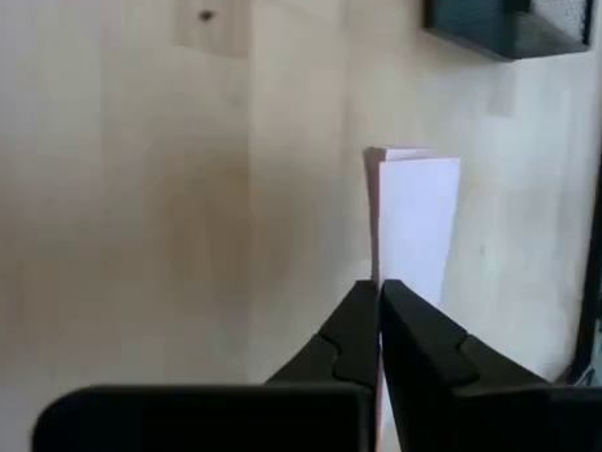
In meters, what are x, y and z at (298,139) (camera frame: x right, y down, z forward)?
(-0.001, -0.035, 0.170)

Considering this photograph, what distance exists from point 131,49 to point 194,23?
0.023 m

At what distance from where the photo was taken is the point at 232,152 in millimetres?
150

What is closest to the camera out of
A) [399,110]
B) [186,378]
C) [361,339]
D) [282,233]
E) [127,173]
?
[361,339]

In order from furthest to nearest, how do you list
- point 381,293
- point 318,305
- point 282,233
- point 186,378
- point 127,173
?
point 318,305 > point 282,233 > point 186,378 > point 127,173 > point 381,293

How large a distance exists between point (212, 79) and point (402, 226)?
0.078 meters

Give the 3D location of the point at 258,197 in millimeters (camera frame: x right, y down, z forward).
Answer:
(-15, -11, 161)

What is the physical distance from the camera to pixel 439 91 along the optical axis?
9.41 inches

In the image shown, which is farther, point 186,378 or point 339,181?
point 339,181

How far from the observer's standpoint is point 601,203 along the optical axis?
546 mm

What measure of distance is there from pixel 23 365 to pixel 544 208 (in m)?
0.447

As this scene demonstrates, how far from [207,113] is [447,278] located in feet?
0.673

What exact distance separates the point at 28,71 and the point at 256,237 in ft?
0.281

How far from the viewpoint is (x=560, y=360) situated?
57.4 cm

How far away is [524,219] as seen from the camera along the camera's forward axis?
377 mm

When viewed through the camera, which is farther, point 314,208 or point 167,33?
point 314,208

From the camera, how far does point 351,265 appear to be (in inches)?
8.14

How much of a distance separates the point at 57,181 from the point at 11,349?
4.5 cm

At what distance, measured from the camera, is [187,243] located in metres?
0.143

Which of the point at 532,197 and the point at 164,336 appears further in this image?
the point at 532,197

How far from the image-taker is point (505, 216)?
0.342m

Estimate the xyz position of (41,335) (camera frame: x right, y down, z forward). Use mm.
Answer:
(-69, 29, 118)

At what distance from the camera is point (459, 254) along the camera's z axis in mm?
290
